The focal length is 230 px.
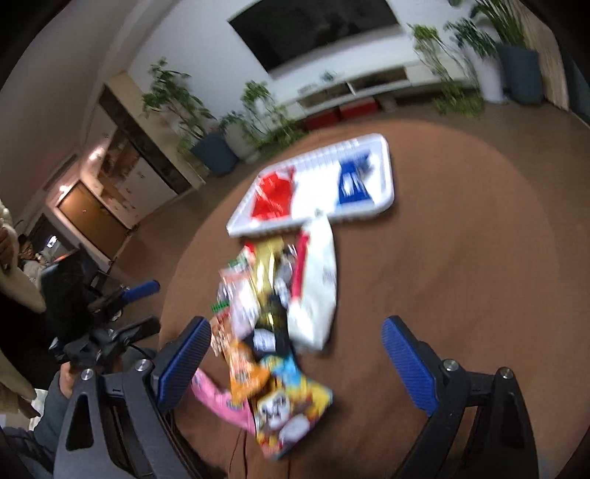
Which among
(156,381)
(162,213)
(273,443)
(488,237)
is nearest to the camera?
(156,381)

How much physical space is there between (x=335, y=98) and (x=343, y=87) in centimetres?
15.3

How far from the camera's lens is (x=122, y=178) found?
3.06 metres

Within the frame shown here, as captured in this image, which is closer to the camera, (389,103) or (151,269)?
(389,103)

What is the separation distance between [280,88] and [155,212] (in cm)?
318.7

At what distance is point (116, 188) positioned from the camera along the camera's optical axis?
331.5 cm

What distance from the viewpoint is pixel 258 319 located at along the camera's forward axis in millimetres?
247

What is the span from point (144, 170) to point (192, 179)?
0.97 m

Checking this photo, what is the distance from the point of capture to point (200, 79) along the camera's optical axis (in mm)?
1825

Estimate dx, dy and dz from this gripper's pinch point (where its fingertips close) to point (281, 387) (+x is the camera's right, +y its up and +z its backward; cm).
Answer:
(-1.3, -7.9, -4.4)

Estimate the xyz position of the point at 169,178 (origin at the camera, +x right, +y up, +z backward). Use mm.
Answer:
(-1932, 1172, -2949)

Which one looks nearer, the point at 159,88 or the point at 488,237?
the point at 488,237

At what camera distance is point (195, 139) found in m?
2.40

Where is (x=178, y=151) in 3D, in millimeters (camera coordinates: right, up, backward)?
(-1619, 1435, -2594)

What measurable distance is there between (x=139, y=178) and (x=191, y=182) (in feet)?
3.85

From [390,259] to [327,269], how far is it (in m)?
0.07

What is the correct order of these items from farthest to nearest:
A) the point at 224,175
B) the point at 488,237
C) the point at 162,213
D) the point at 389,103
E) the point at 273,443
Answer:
the point at 162,213, the point at 224,175, the point at 389,103, the point at 488,237, the point at 273,443

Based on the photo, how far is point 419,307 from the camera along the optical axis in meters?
0.19

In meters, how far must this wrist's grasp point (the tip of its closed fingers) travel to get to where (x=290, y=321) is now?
0.09

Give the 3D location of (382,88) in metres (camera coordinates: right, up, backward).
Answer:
(0.729, 1.399, -1.408)

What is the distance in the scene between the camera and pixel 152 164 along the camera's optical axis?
2.73 meters

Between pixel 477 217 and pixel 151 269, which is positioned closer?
pixel 477 217

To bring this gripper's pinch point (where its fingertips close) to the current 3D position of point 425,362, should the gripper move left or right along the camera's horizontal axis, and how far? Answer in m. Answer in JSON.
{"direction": "right", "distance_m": 0.047}

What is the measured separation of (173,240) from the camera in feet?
7.50

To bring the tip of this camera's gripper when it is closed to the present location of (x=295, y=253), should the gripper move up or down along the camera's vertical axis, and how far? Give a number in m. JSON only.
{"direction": "up", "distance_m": 0.038}

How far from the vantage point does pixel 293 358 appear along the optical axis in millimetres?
207

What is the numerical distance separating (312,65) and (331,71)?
0.621 ft
